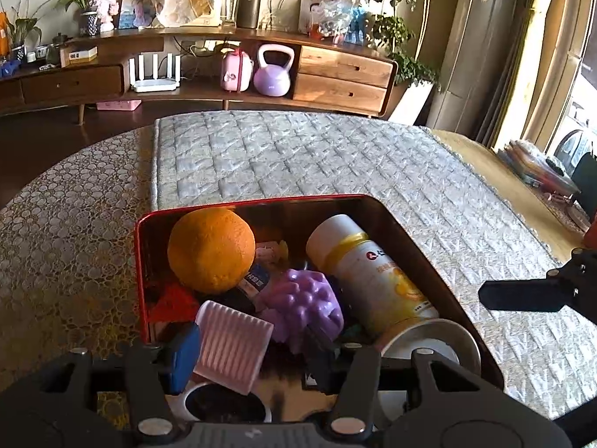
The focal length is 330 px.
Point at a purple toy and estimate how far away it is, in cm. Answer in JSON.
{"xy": [298, 298], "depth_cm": 17.7}
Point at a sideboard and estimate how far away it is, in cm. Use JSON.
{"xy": [347, 78], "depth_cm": 141.9}
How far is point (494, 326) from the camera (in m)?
0.237
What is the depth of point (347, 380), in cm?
7.8
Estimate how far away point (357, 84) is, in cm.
144.2
